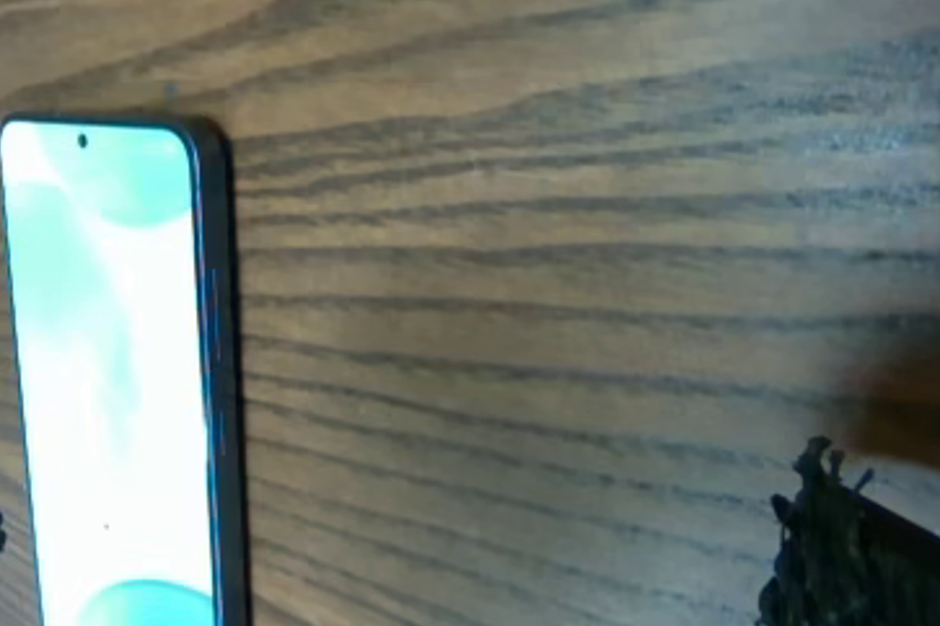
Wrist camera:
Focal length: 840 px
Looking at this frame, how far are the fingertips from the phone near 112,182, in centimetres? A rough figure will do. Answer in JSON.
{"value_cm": 11}
